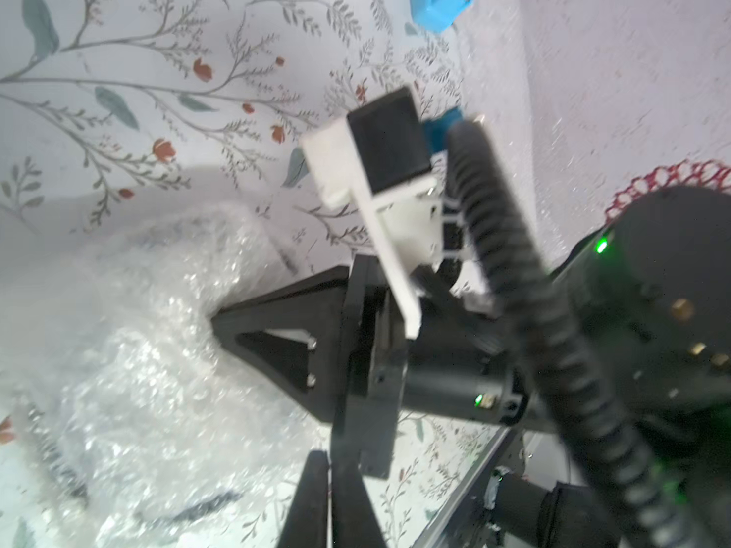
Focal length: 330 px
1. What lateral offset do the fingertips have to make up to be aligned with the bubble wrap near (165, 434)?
8.7 centimeters to the left
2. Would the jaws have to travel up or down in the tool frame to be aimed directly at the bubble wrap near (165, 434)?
down
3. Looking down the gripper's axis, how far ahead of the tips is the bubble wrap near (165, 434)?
4.8 centimeters
